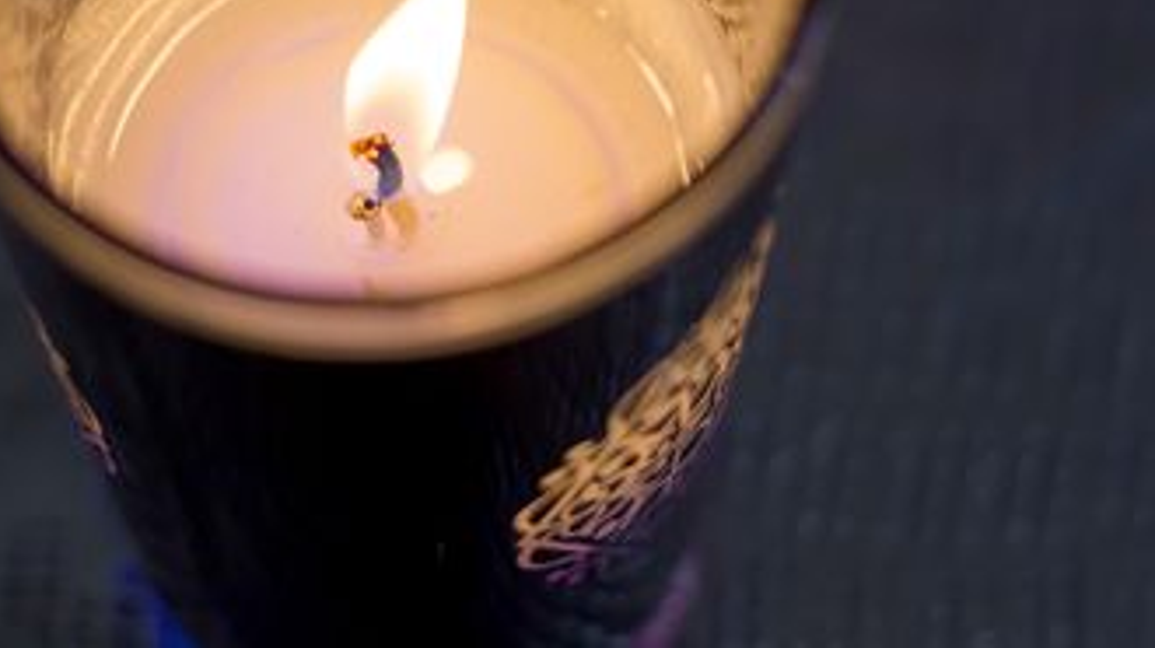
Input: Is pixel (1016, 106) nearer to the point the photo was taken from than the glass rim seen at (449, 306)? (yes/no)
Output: no
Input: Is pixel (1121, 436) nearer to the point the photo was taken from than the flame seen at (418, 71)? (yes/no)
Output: no
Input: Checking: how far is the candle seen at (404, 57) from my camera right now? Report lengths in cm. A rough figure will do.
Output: It's roughly 33 cm from the lens.
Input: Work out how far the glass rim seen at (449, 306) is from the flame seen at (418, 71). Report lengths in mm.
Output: Somewhere around 55 mm.
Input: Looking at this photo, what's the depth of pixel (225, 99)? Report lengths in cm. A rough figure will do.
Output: I'd say 33 cm.
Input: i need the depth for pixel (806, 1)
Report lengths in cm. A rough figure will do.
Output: It's about 29 cm away.
